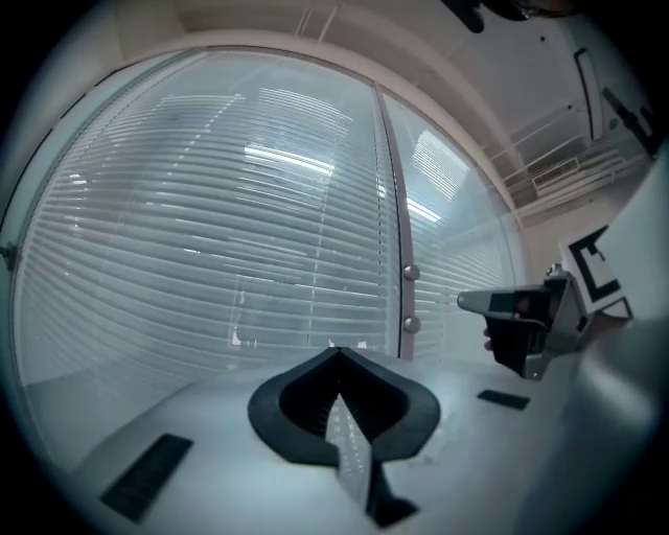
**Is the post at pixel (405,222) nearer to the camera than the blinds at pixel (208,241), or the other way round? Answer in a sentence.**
Out of the blinds at pixel (208,241) and the post at pixel (405,222), closest to the camera is the blinds.

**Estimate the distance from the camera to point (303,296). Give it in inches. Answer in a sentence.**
In this image, the depth of point (303,296) is roughly 9.6 inches.

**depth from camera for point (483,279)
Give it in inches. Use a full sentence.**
The distance between the camera and point (483,279) comes out to 20.3 inches.

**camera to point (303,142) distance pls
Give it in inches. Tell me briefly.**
The depth of point (303,142) is 12.0 inches.

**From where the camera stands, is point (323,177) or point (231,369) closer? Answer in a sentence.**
Between point (323,177) and point (231,369), the one that comes first in depth is point (231,369).

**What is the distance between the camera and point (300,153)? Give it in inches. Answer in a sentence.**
The estimated depth of point (300,153) from the camera is 11.6 inches.

